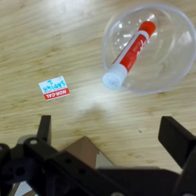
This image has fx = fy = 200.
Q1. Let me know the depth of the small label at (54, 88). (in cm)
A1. 37.1

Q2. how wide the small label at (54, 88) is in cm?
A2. 5.0

